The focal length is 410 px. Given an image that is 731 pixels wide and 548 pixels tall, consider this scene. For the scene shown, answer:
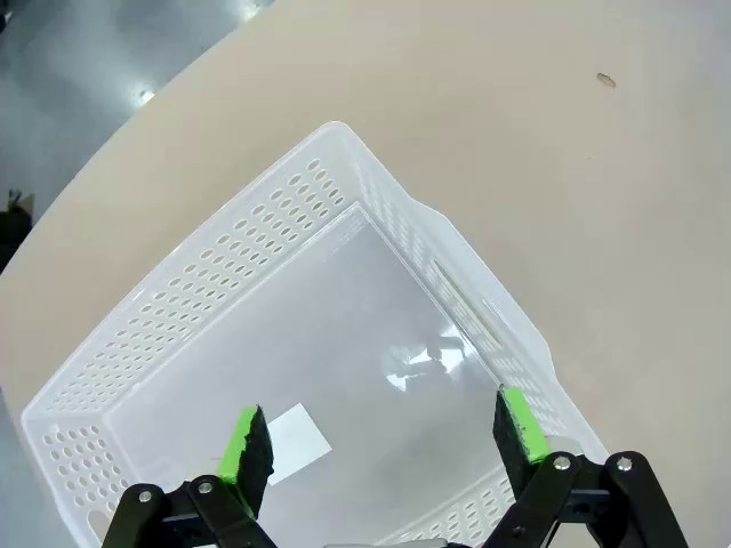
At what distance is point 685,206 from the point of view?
0.726 feet

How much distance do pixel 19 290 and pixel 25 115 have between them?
82.35 inches

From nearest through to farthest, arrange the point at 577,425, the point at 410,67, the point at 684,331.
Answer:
the point at 577,425, the point at 684,331, the point at 410,67

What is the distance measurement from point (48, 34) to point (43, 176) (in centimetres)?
113.7

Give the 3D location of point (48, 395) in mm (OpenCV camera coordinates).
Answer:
(-205, 75, 205)

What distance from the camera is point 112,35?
148.3 cm

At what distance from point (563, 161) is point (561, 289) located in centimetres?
8.3

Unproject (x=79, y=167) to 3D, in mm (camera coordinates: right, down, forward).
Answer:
(-1166, -460, 1368)

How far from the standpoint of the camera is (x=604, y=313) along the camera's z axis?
0.223m

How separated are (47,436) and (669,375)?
1.363ft

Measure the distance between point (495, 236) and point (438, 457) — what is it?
0.136 meters

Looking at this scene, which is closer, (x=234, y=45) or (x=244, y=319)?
(x=244, y=319)

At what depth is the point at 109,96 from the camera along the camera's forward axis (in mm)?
1405

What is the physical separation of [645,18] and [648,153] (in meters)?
0.143

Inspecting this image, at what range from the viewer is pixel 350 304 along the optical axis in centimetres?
24.7

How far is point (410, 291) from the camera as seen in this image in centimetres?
24.3

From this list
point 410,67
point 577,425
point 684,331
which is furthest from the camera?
point 410,67

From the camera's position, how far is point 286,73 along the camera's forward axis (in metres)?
0.277

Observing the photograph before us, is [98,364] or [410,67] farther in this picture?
[410,67]

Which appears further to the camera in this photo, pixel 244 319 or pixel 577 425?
pixel 244 319

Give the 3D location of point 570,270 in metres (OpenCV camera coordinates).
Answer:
(0.124, -0.006, 0.230)

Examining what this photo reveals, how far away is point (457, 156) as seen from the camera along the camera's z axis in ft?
0.817

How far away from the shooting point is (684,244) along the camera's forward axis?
21.9cm
